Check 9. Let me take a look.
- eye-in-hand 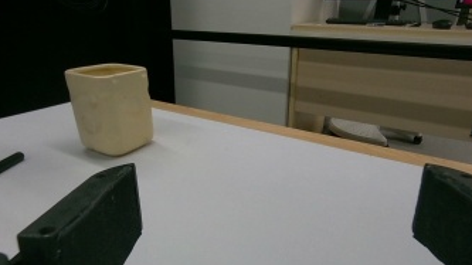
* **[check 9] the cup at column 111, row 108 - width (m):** 0.100
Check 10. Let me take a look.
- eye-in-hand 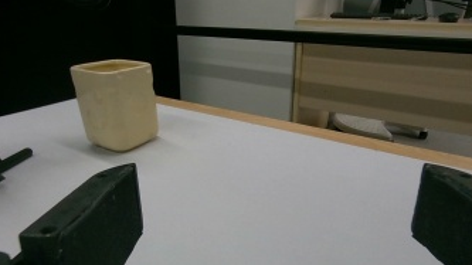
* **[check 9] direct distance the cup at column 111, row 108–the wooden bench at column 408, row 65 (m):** 1.263
